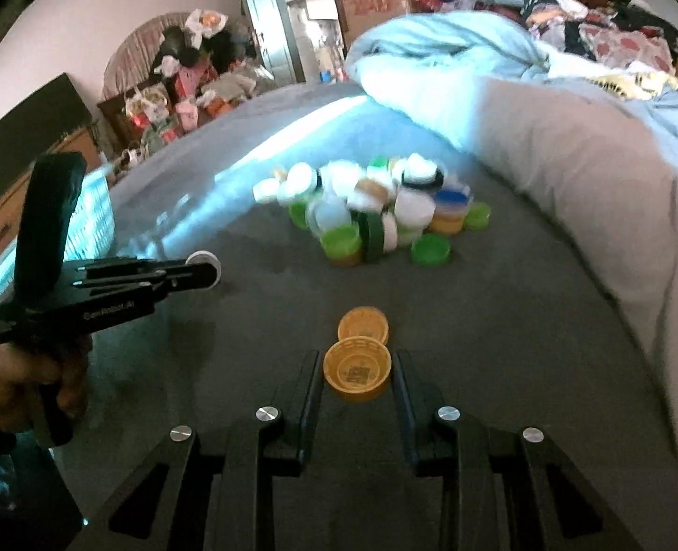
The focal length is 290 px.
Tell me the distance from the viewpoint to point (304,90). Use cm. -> 93.6
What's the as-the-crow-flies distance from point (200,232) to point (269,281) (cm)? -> 13.9
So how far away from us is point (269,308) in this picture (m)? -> 0.202
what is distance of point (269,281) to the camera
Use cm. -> 22.2
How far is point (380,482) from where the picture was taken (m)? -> 0.108
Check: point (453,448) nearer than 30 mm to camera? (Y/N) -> N
